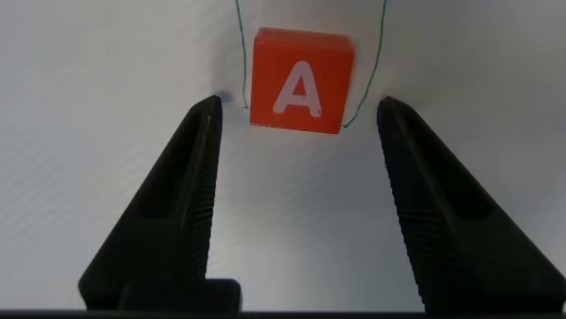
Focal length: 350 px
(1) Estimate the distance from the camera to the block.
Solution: The camera is 105 millimeters from the block.
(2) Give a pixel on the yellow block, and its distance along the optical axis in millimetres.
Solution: I can't tell, because I don't see any yellow block.
